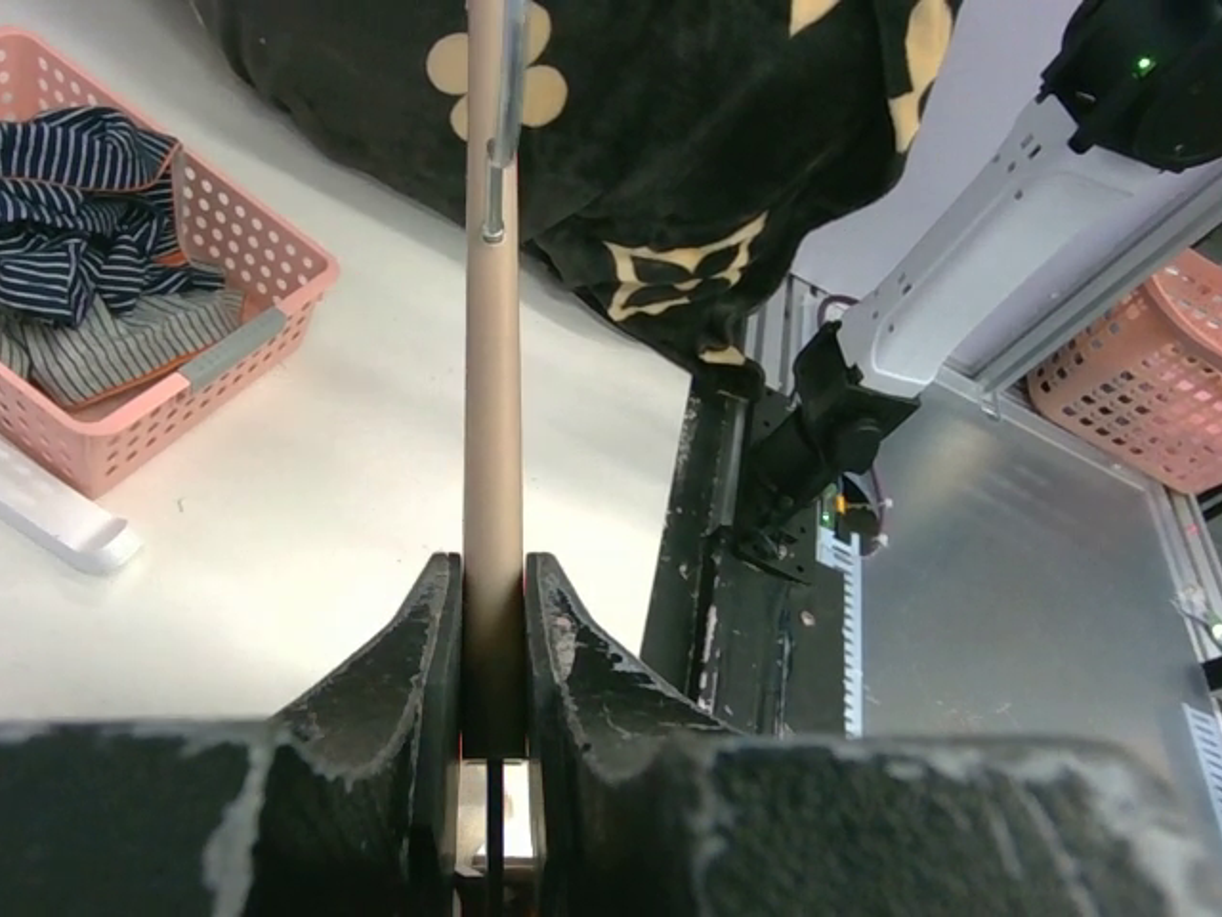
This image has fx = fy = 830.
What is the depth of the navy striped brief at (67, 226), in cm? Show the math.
Physical size: about 10.7 cm
Endpoints: (38, 117), (91, 312)
Size in the image = sqrt((91 - 38)^2 + (312 - 117)^2) = 202 px
Distance = focal length * physical size / size in the image = 830 * 10.7 / 202 = 44.0 cm
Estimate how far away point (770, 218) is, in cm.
65.1
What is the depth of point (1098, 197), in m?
0.434
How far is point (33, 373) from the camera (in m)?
0.478
